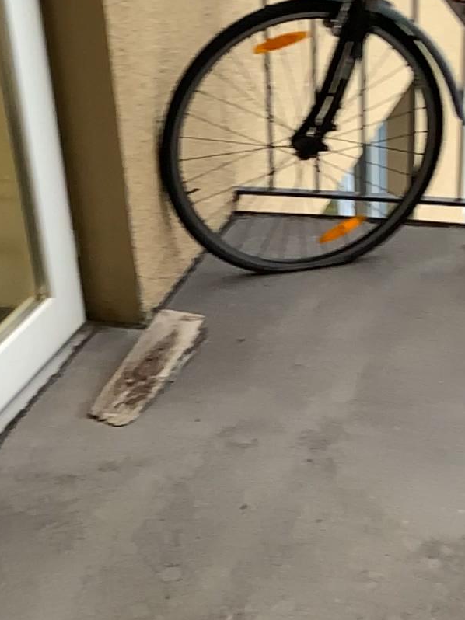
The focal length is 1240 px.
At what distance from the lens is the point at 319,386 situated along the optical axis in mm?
2683

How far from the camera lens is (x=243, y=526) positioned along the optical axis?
2.26 metres

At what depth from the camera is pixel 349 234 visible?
10.7ft

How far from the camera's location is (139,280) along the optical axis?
9.76 ft

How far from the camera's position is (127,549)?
2217 mm

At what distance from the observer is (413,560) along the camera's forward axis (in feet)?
7.02

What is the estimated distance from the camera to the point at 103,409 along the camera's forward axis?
2.64m

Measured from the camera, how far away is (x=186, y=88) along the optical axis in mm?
2914

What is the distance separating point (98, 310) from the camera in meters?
2.94

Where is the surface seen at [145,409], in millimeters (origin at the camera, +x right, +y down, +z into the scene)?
(-187, 214, 2645)
